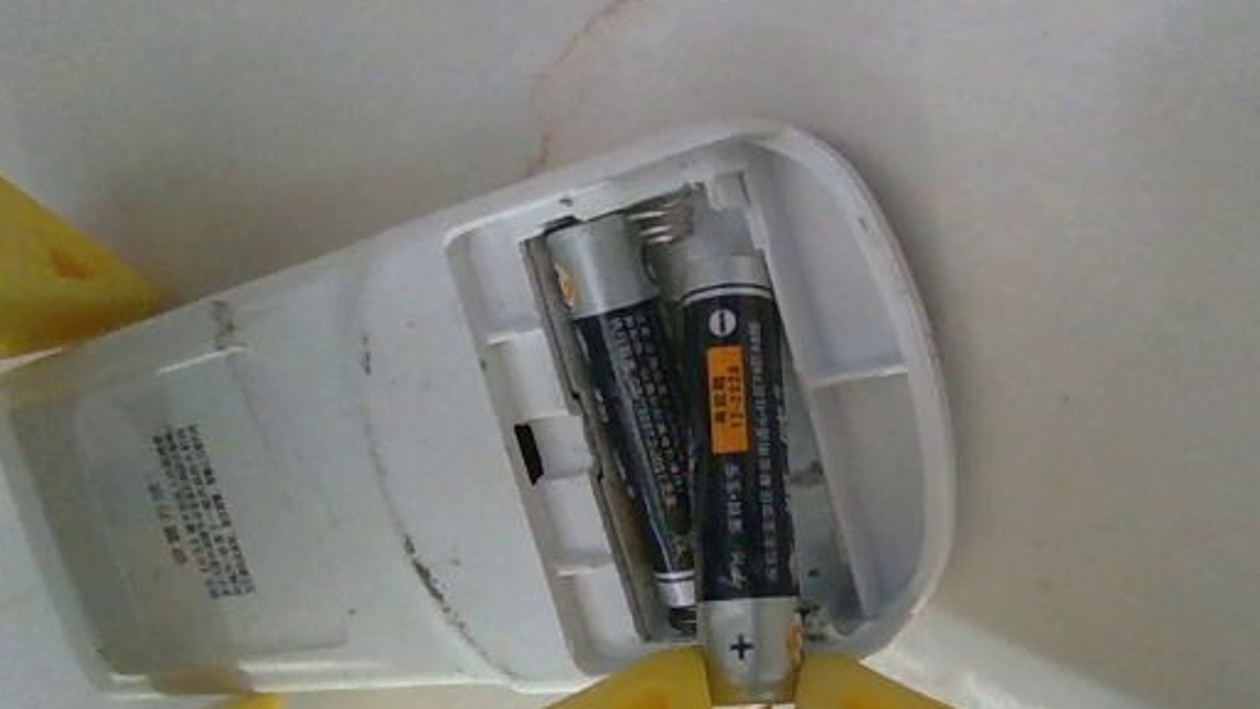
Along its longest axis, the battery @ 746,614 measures 4.2 cm.
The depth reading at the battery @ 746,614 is 8.9 cm.
